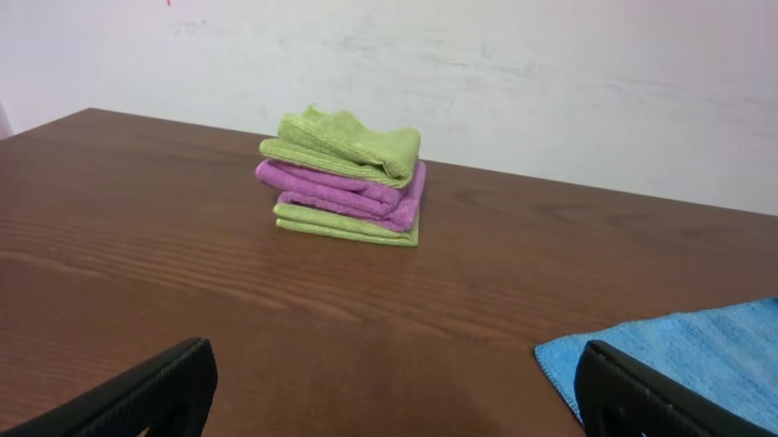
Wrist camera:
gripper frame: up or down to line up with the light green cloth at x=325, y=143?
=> Move down.
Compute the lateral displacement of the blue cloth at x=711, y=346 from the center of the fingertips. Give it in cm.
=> Should be 28.4 cm right.
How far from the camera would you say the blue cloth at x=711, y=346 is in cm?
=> Looks like 34.7 cm.
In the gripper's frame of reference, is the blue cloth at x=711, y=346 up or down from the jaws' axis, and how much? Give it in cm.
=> Shift 18.2 cm down.
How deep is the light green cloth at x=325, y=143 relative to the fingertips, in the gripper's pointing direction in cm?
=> 31.2 cm ahead.
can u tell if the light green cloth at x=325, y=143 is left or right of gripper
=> Left, I think.
